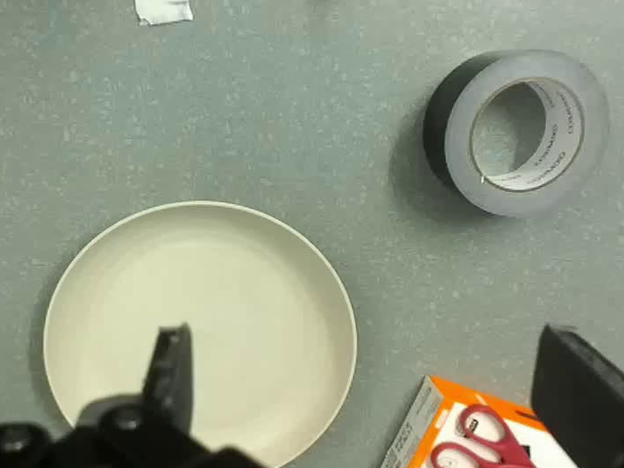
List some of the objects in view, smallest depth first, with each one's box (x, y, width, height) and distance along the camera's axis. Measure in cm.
1. white tape piece: [424, 51, 186, 165]; 47.2 cm
2. beige round plate: [43, 201, 314, 267]; 54.7 cm

